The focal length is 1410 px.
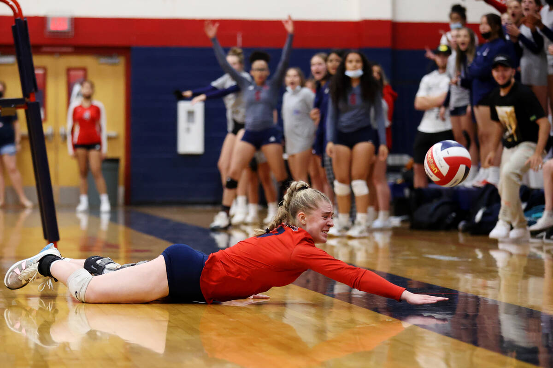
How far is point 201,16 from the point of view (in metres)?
26.0

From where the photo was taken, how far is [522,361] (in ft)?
16.6

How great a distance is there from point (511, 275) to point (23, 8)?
56.0 ft

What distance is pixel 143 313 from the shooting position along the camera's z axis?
669 centimetres

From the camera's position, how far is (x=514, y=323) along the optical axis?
6.43m

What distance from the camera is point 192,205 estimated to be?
2608cm

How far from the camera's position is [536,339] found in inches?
229

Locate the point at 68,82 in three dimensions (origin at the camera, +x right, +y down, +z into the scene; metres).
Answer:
(-3.81, -1.87, 25.81)

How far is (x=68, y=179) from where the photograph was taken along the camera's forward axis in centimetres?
2594

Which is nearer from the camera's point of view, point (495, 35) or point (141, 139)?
point (495, 35)

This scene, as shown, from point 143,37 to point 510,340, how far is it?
809 inches

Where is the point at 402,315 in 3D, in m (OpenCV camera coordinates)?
(0.60, 0.63, 6.74)

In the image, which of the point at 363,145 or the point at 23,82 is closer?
the point at 23,82

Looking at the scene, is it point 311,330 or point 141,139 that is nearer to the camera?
point 311,330

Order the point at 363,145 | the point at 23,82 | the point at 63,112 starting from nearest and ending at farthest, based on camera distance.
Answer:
the point at 23,82
the point at 363,145
the point at 63,112

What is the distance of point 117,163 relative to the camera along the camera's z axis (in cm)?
2483

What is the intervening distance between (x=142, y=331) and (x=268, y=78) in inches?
817

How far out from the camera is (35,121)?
389 inches

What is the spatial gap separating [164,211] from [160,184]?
118 inches

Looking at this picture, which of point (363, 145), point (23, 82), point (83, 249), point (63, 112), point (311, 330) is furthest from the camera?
point (63, 112)

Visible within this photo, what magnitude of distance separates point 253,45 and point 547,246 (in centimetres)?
1372

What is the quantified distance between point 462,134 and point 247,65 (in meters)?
8.42

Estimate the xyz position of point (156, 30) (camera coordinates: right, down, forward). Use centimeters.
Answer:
(-220, -281, 2577)
